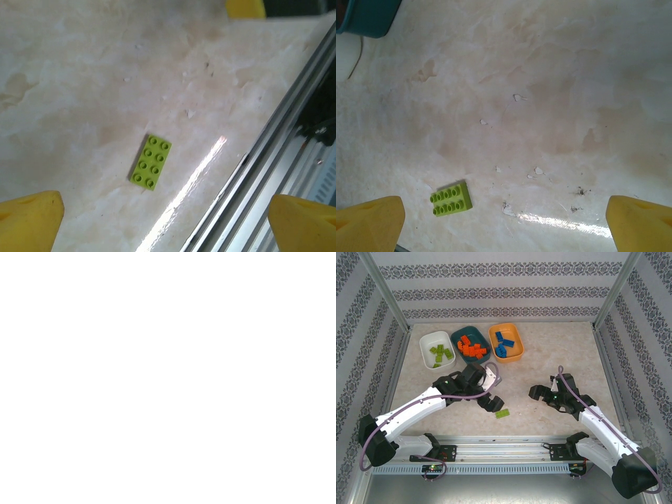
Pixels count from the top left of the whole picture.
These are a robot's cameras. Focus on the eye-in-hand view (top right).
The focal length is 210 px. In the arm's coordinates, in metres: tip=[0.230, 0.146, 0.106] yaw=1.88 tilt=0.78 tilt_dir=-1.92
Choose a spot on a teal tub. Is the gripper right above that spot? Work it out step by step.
Teal tub: pixel (367, 17)
Where the gripper would land: (577, 169)
Gap right in the image ≈ -0.308 m
Gap up in the image ≈ 0.206 m
Image right, in the arm's axes = (cos(yaw), sin(yaw)) = (cos(1.88), sin(1.88)) = (-0.304, 0.953)
Image up, in the arm's axes = (-sin(yaw), cos(yaw)) = (-0.953, -0.304)
Move = gap right × image right + gap up × image up = -0.308 × (-0.304, 0.953) + 0.206 × (-0.953, -0.304) = (-0.103, -0.356) m
Target = tip + move = (0.230, 0.146) + (-0.103, -0.356) = (0.127, -0.210) m
Length of the move = √((-0.103)² + (-0.356)²) = 0.371 m
Lined up (within 0.02 m)? 0.371 ≥ 0.02, so no
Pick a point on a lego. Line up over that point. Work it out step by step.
Lego: pixel (450, 198)
Where the gripper would land: (577, 169)
Gap right in the image ≈ -0.150 m
Gap up in the image ≈ -0.053 m
Image right, in the arm's axes = (cos(yaw), sin(yaw)) = (cos(1.88), sin(1.88)) = (-0.304, 0.953)
Image up, in the arm's axes = (-sin(yaw), cos(yaw)) = (-0.953, -0.304)
Move = gap right × image right + gap up × image up = -0.150 × (-0.304, 0.953) + (-0.053) × (-0.953, -0.304) = (0.096, -0.127) m
Target = tip + move = (0.230, 0.146) + (0.096, -0.127) = (0.326, 0.019) m
Length of the move = √(0.096² + (-0.127)²) = 0.159 m
Lined up to begin with (within 0.02 m)? 0.159 ≥ 0.02, so no
